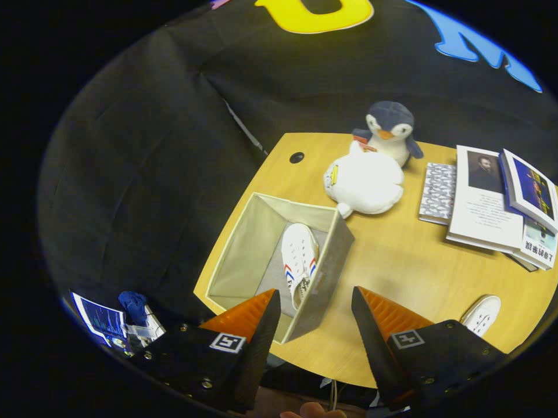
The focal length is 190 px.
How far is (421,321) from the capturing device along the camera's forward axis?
0.062m

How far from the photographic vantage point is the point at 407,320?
6.8 centimetres

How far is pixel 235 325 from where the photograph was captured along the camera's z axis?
3.35 inches

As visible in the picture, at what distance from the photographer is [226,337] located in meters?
0.067

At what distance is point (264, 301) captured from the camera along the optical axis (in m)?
0.119
